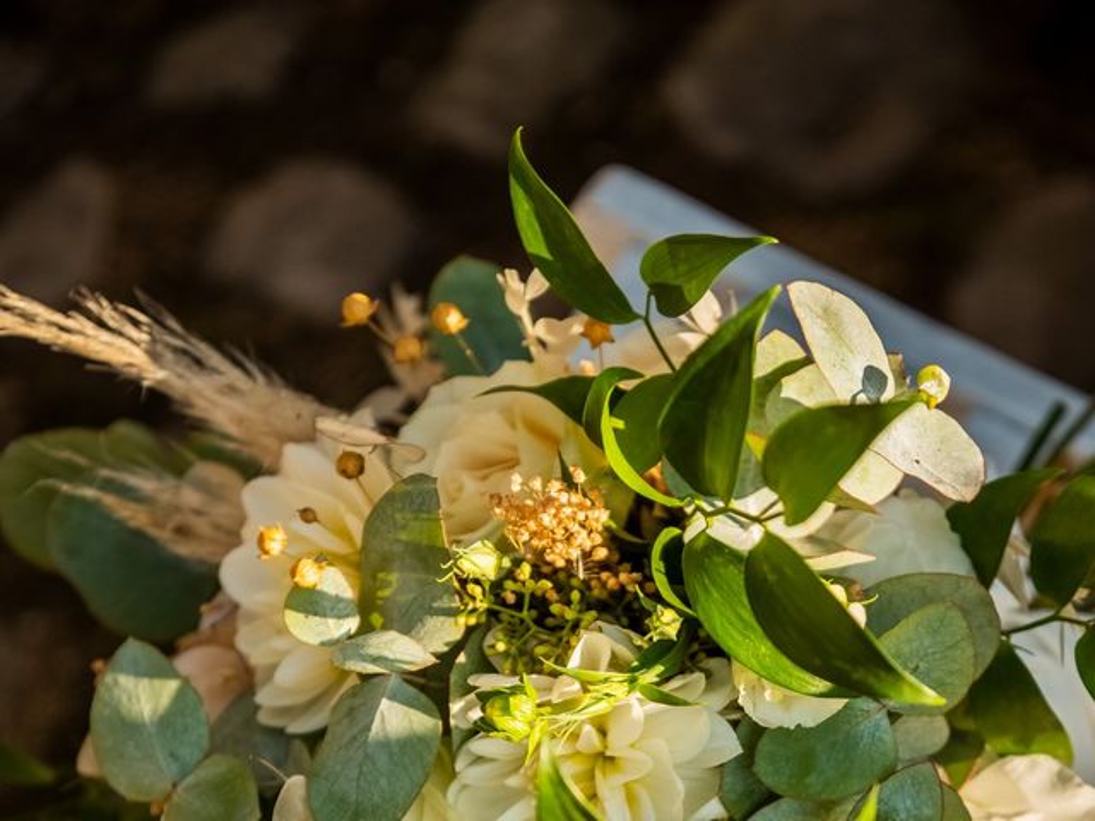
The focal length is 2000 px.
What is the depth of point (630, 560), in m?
0.607
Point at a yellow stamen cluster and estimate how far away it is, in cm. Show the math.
Pixel: (555, 522)
Endpoints: (493, 495), (608, 546)
Span in the image = √((608 − 493)² + (546 − 495)²) = 126 px
Physical span ≈ 3.5 cm
Distance from the camera = focal length × physical span / span in the image = 2000 × 3.5 / 126 = 55.6 cm
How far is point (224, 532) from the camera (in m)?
0.689
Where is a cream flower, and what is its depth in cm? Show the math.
Pixel: (266, 577)
Endpoints: (272, 724), (320, 440)
Span in the image = √((320 − 272)² + (724 − 440)²) = 288 px
Physical span ≈ 9.0 cm
Distance from the camera = focal length × physical span / span in the image = 2000 × 9.0 / 288 = 62.5 cm
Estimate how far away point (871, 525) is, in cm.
61.0
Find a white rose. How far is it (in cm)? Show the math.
Pixel: (490, 442)
Endpoints: (401, 472), (562, 413)
Span in the image = √((562 − 401)² + (472 − 413)²) = 171 px
Physical span ≈ 5.2 cm
Distance from the camera = focal length × physical span / span in the image = 2000 × 5.2 / 171 = 60.8 cm
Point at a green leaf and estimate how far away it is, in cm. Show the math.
Pixel: (714, 402)
Endpoints: (690, 484), (770, 288)
Span in the image = √((770 − 690)² + (484 − 288)²) = 212 px
Physical span ≈ 5.6 cm
Distance from the camera = focal length × physical span / span in the image = 2000 × 5.6 / 212 = 52.8 cm
